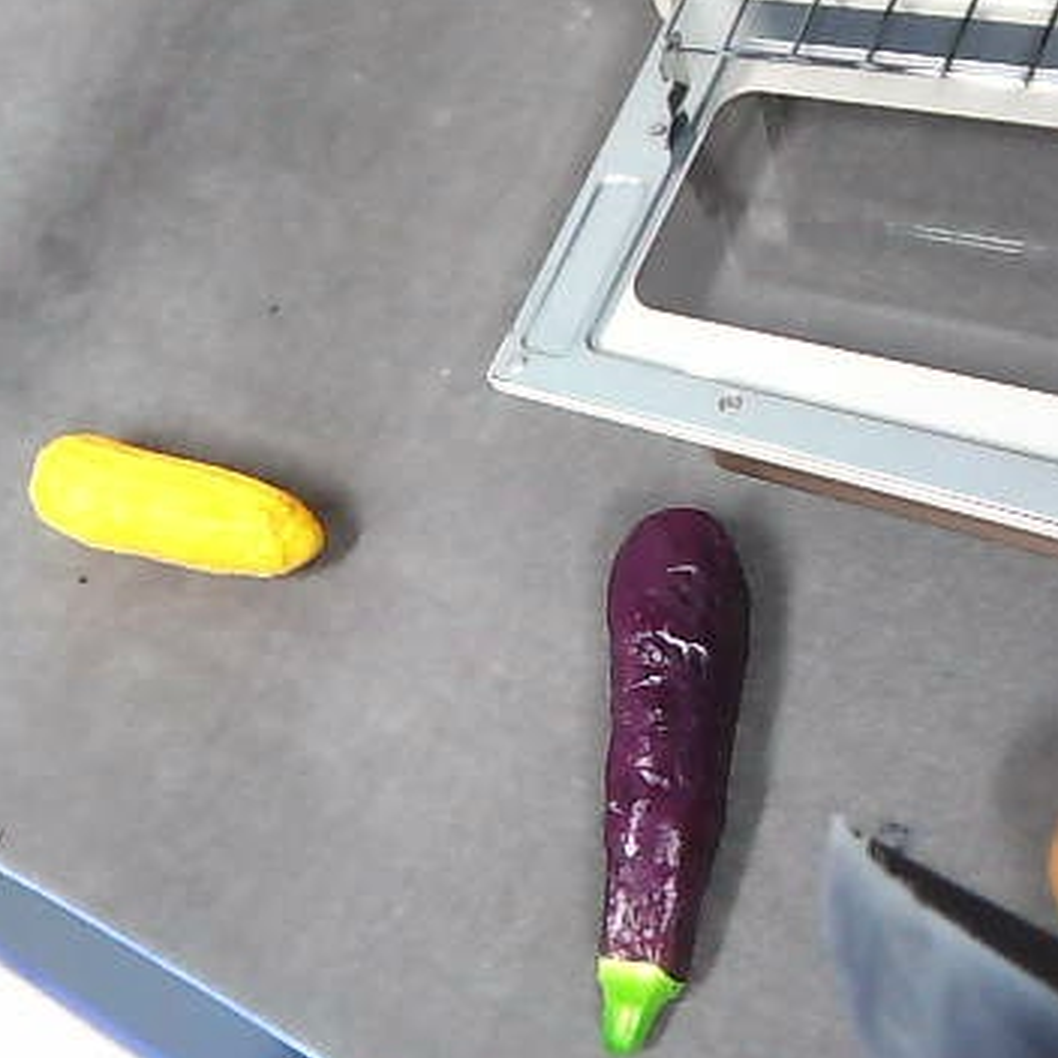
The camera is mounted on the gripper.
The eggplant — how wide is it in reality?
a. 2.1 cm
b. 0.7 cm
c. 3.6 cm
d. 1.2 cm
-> c
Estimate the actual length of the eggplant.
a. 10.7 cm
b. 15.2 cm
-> b
